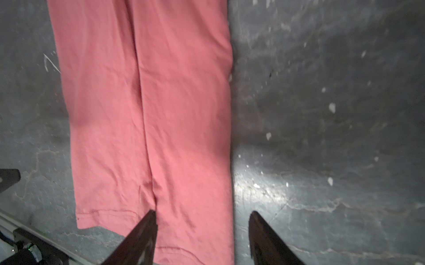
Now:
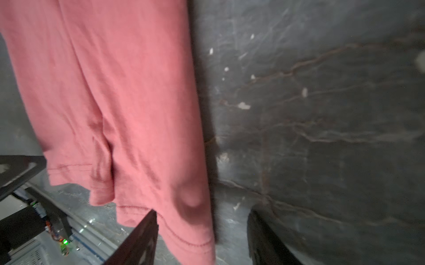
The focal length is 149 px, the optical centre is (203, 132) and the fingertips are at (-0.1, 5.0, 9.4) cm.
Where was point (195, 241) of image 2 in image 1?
out of view
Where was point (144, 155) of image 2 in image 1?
[184, 207]
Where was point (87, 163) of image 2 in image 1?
[123, 210]
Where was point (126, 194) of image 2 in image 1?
[163, 236]
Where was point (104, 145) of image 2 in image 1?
[152, 199]
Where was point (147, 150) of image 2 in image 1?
[187, 204]
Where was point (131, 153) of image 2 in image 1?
[173, 206]
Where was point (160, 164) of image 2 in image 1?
[198, 215]
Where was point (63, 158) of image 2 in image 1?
[97, 204]
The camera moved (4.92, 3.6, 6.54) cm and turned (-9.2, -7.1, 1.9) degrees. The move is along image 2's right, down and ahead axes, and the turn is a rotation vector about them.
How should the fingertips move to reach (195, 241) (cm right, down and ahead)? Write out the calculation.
Same point in image 1: out of view, so can't triangulate
Estimated depth ≈ 10.4 cm
Right of the camera ≈ -0.5 cm
Down from the camera ≈ 7.1 cm
From the fingertips = (right, down, depth) - fingertips = (-0.5, 7.1, 10.4) - (-0.1, 5.0, 9.4) = (-0.4, 2.1, 1.0) cm
Would closing now pinch that exact spot? no
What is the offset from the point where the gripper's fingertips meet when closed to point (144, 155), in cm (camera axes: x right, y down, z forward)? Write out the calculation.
Same point in image 1: (184, 207)
Lens distortion: small
Without the rotation = (184, 207) rotated by (9.2, 7.1, -1.9) degrees = (205, 179)
Shift in x = 205 - 144 = 61 px
Pixels from centre = 205 - 203 = 2 px
Depth = (focal length × move right - pixels from centre × move ahead) / shift = (149 × 4.92 - 2 × 6.54) / 61 = (733.08 - 13.08) / 61 = 720 / 61 = 11.8 cm
Right of the camera = (x - centre x) × depth / focal length = (144 - 203) × 11.8 / 149 = -4.7 cm
Down from the camera = (y - centre y) × depth / focal length = (155 - 132) × 11.8 / 149 = 1.8 cm
From the fingertips = (right, down, depth) - fingertips = (-4.7, 1.8, 11.8) - (-0.1, 5.0, 9.4) = (-4.6, -3.2, 2.4) cm
Would closing now pinch that exact spot? no
